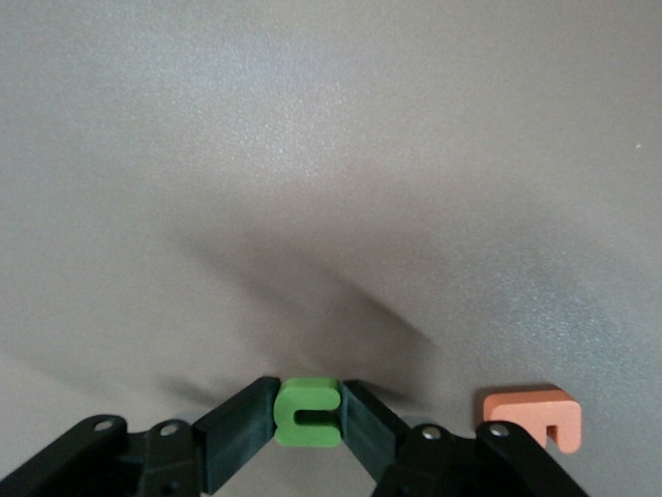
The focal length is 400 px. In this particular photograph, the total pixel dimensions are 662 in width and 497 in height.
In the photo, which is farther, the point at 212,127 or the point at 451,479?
the point at 212,127

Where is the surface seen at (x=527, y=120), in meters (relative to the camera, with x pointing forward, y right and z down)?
(0.131, 0.063, -0.043)

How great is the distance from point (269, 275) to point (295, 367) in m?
0.035

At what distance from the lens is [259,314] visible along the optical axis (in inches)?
5.70

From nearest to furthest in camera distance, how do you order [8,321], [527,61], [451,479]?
[451,479]
[527,61]
[8,321]

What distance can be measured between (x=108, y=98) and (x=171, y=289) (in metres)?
0.068

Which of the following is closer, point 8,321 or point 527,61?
point 527,61

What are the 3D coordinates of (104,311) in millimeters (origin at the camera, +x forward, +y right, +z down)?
(146, -84, 21)

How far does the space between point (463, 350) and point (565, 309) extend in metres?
0.038

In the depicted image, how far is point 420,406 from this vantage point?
149 millimetres

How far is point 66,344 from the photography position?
5.87 inches

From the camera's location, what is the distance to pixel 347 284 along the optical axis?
0.465ft

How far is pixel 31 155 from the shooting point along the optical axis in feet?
0.452

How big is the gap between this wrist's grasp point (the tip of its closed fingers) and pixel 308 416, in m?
0.018

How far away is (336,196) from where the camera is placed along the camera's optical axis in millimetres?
137

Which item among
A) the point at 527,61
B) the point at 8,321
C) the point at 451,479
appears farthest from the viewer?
the point at 8,321

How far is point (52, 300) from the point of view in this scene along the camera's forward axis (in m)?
0.147

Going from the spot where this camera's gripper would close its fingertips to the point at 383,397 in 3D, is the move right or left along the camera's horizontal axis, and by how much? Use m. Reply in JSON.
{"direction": "right", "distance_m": 0.029}

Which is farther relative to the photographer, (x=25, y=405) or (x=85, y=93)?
(x=25, y=405)

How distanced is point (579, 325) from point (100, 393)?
17.9cm

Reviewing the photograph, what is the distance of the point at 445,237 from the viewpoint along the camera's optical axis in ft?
0.453

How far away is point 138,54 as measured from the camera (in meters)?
0.131

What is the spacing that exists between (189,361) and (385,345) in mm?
73

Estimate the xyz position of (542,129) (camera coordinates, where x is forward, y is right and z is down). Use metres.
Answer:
(0.131, 0.069, -0.040)

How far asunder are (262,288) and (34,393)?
10.0 centimetres

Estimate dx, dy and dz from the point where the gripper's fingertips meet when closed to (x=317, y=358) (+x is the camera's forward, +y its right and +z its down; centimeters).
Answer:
(-1.7, 0.4, -2.4)
